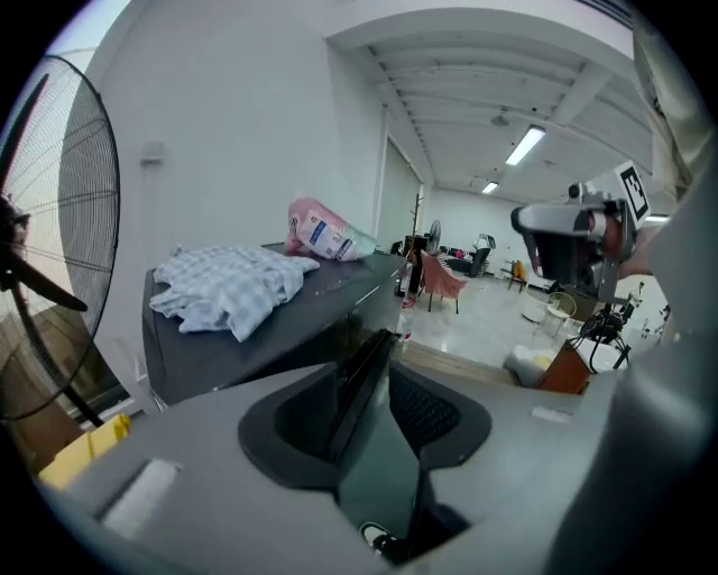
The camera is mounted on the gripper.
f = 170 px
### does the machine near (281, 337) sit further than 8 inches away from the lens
Nope.

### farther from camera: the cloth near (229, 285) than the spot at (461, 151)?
Nope.

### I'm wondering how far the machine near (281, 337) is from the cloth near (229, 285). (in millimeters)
Around 74 millimeters.

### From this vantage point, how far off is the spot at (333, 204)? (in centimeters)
Around 124.0 centimeters.

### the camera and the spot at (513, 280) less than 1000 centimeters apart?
Yep.

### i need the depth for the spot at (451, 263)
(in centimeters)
Around 468.0 centimeters.

